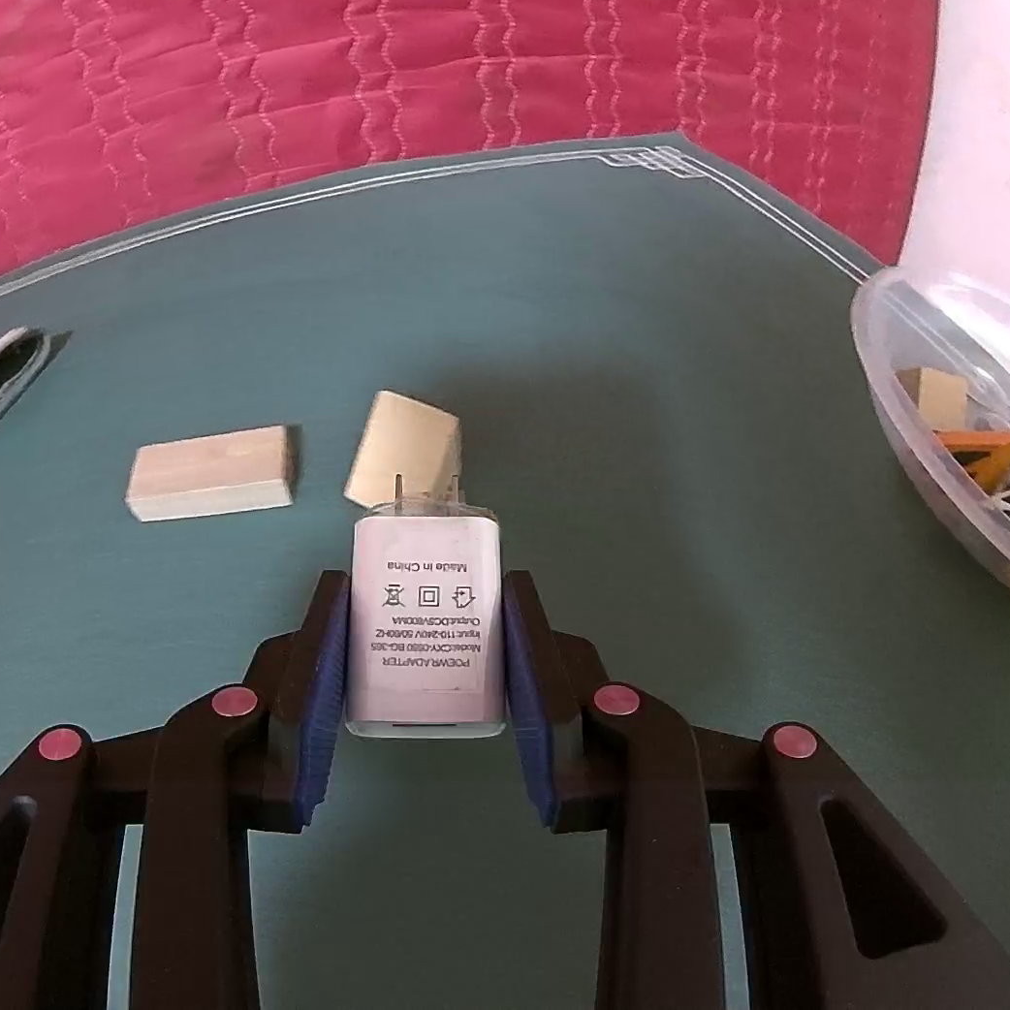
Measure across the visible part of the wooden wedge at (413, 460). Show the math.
Actual size ≈ 3.5 cm
Edges: (358, 443), (458, 475)
Size in the image = √((458 − 358)² + (475 − 443)²) = 105 px
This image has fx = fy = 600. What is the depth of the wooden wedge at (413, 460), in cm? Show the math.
Depth = focal length × actual size ÷ size in the image = 600 × 3.5 ÷ 105 = 20.0 cm
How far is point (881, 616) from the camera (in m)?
0.148
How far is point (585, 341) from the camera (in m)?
0.260
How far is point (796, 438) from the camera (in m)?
0.208
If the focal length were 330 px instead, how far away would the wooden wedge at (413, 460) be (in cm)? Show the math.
Depth = focal length × actual size ÷ size in the image = 330 × 3.5 ÷ 105 = 11.0 cm
